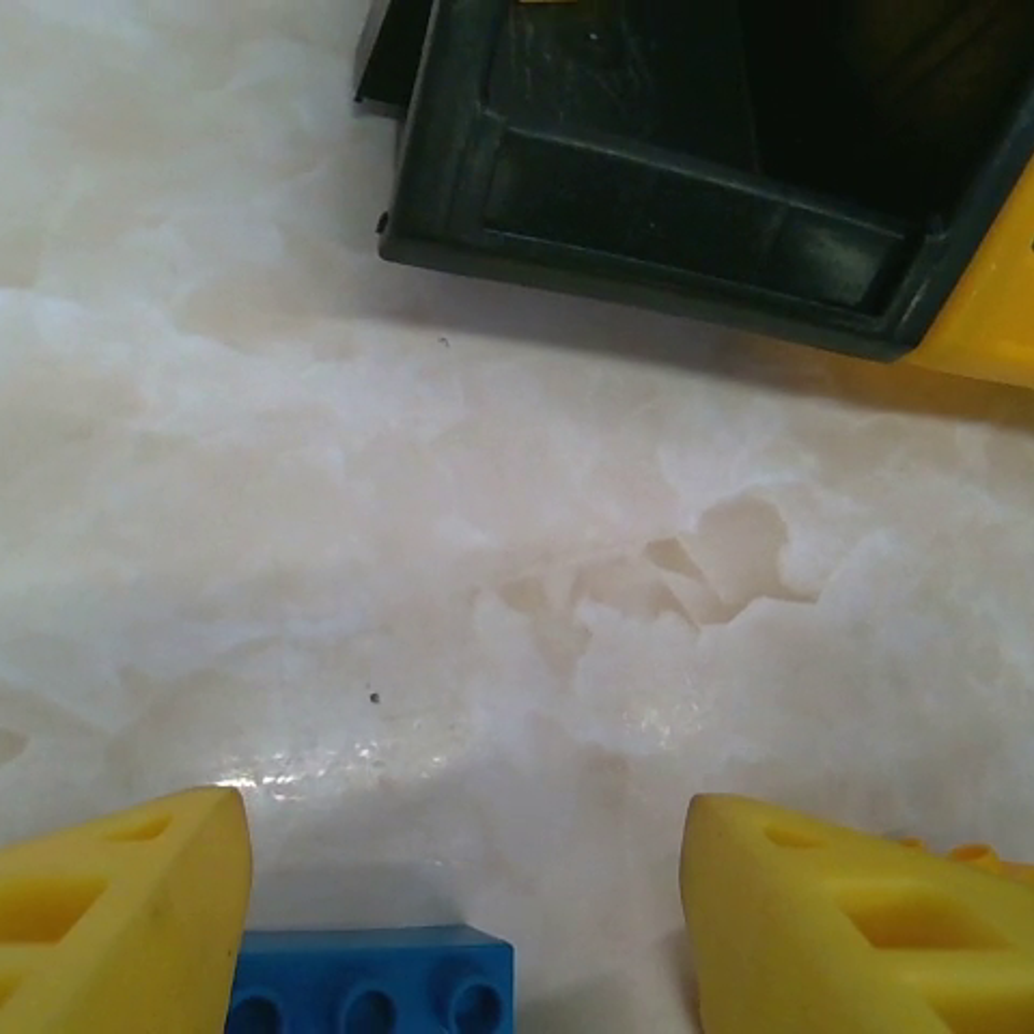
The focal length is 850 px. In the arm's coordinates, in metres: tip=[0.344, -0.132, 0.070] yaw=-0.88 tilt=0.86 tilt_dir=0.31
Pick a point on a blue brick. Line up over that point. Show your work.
Blue brick: pixel (369, 981)
Where the gripper would land: (332, 825)
Gap right in the picture ≈ 0.000 m
Gap up in the picture ≈ -0.020 m
Picture right, in the arm's axes = (cos(yaw), sin(yaw)) = (cos(-0.88), sin(-0.88)) = (0.637, -0.771)
Picture up, in the arm's axes = (-sin(yaw), cos(yaw)) = (0.771, 0.637)
Move = gap right · picture right + gap up · picture up = 0.000 · (0.637, -0.771) + (-0.020) · (0.771, 0.637) = (-0.015, -0.013) m
New position = tip + move = (0.344, -0.132) + (-0.015, -0.013) = (0.329, -0.145) m
Length of the move = √((-0.015)² + (-0.013)²) = 0.01985 m
Lined up to begin with (within 0.02 m)? 0.01985 < 0.02, so yes
